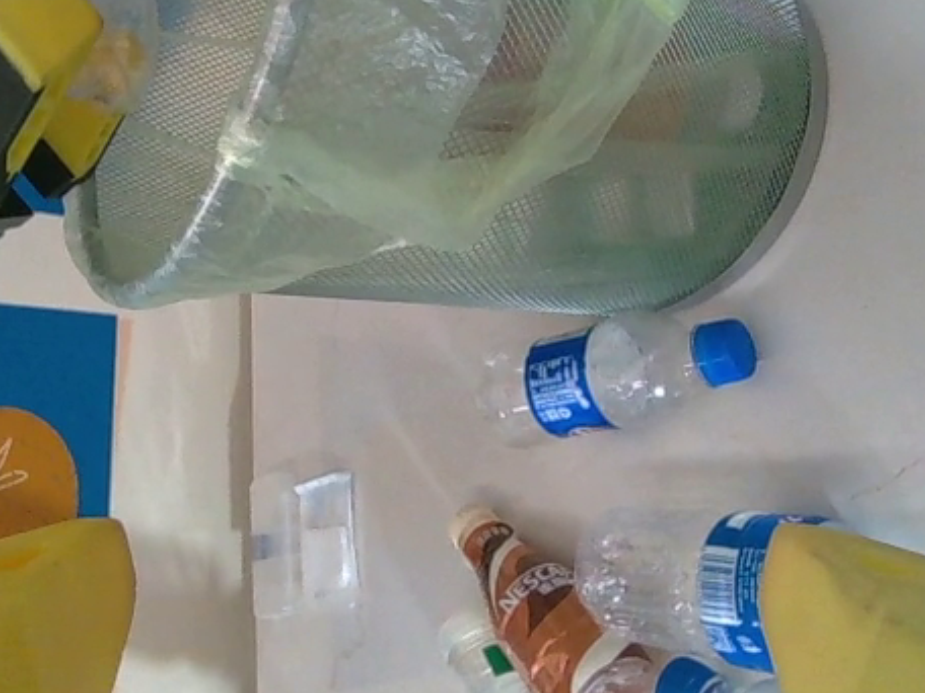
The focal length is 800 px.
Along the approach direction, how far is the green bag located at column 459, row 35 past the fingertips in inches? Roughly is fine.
6 in
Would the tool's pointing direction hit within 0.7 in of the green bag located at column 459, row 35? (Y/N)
N
